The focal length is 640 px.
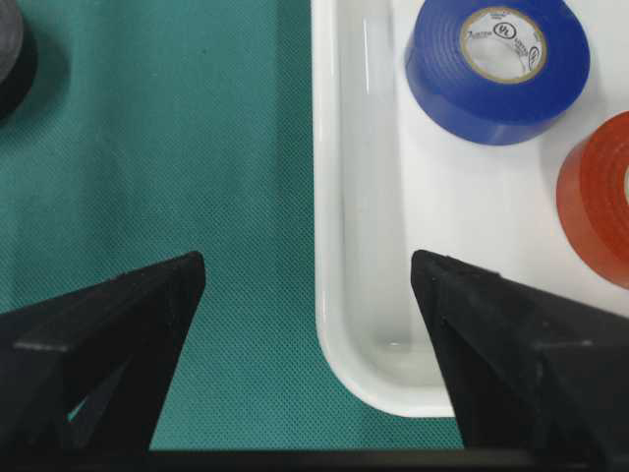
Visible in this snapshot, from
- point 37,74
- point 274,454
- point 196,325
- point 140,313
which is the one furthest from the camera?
point 37,74

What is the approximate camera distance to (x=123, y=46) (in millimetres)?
271

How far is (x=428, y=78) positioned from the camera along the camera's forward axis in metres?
0.256

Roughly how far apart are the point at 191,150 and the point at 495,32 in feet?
0.465

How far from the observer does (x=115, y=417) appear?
120mm

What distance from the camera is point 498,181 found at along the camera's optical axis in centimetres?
26.6

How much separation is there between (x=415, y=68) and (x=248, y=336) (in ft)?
0.421

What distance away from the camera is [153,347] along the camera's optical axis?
131 mm

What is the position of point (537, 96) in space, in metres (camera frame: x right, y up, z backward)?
(0.091, 0.060, -0.256)

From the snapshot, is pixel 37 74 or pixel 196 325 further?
pixel 37 74

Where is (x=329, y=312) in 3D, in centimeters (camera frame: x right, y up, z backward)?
(0.6, -2.1, -20.2)

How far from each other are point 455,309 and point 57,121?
7.81 inches

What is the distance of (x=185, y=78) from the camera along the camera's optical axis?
269mm

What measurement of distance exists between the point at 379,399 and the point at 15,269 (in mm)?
145

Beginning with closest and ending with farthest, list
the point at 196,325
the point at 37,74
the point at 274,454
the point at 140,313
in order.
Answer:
1. the point at 274,454
2. the point at 140,313
3. the point at 196,325
4. the point at 37,74

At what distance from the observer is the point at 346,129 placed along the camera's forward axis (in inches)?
10.45

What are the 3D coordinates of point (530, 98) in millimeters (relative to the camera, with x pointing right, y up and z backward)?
(88, 59, -256)

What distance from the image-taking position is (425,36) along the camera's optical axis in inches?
10.26

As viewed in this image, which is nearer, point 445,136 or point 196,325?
point 196,325

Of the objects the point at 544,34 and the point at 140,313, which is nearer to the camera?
the point at 140,313

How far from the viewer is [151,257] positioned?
0.807 feet

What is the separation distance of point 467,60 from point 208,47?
0.109 metres

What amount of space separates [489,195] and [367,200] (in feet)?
0.170
